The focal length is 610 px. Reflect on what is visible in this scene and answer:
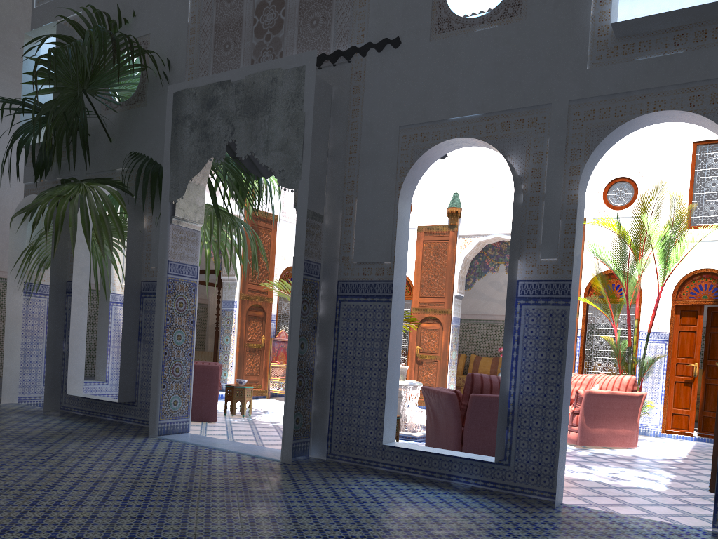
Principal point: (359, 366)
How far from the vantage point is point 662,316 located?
22.9 ft

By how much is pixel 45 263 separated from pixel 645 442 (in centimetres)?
626

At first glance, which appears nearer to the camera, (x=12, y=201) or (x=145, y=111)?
(x=145, y=111)

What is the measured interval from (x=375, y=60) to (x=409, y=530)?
2742 millimetres

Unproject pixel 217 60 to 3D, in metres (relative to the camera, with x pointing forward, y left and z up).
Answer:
(4.32, 0.99, 2.16)

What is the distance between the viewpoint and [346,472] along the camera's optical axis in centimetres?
345

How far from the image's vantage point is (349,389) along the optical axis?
372 cm

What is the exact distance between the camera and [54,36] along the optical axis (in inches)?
185

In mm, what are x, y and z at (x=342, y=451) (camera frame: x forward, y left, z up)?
(3742, 100, -517)

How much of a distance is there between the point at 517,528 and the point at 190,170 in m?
3.04

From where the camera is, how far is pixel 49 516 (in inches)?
90.4

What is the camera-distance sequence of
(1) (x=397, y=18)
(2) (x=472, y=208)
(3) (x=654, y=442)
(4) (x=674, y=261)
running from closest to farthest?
(1) (x=397, y=18) → (4) (x=674, y=261) → (3) (x=654, y=442) → (2) (x=472, y=208)

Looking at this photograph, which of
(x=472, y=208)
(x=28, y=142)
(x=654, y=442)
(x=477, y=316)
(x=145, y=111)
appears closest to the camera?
(x=145, y=111)

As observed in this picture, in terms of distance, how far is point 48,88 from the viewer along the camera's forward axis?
503 cm

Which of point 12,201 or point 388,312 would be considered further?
point 12,201

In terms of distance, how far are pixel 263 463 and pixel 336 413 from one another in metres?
0.54

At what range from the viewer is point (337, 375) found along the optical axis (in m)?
3.77

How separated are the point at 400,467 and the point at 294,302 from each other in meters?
1.13

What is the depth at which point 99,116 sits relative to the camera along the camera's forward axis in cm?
476

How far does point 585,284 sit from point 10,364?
6.25 metres

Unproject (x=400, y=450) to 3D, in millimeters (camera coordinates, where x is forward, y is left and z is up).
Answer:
(3535, -236, -485)

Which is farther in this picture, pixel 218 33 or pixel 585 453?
pixel 585 453

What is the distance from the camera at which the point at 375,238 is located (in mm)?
3624
